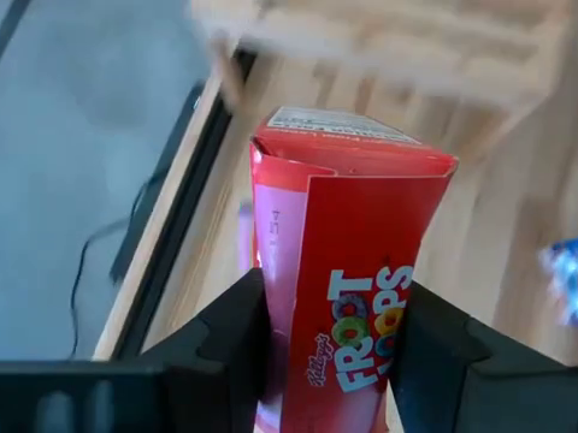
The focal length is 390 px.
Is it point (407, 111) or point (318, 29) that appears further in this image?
point (407, 111)

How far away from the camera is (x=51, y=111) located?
146.1cm

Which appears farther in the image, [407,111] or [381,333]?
[407,111]

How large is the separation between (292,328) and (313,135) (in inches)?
1.55

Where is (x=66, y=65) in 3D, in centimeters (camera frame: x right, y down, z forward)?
(-85.7, -58.3, 150.1)

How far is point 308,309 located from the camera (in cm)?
7.7

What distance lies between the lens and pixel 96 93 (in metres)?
1.46

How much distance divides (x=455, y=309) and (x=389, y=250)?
2.0 centimetres

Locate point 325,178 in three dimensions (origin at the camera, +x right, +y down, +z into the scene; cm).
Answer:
(0.6, -0.7, 6.8)

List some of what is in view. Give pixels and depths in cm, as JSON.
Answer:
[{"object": "red box", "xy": [347, 265], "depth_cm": 7.5}]

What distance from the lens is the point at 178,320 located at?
0.40m

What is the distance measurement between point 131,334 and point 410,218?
0.38 meters

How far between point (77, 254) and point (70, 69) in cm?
72.5

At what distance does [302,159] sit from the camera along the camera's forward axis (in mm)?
71

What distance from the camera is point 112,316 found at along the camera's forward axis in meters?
0.39

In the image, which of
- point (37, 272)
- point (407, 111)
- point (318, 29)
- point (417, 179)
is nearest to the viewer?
point (417, 179)

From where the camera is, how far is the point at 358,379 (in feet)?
0.28

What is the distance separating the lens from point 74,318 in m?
1.26
